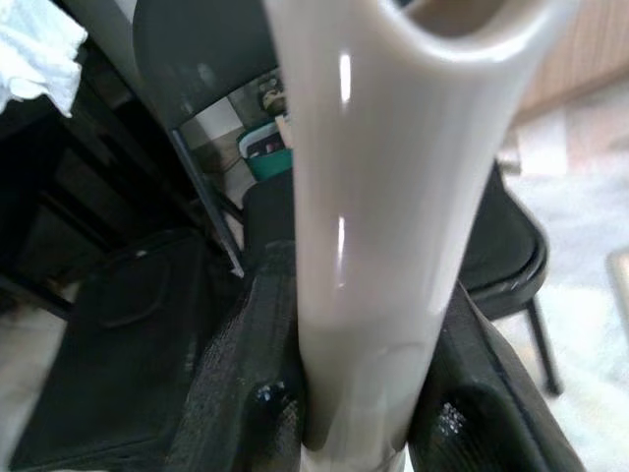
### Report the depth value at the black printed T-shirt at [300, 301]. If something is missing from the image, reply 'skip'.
skip

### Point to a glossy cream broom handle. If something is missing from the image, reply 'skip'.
[382, 198]

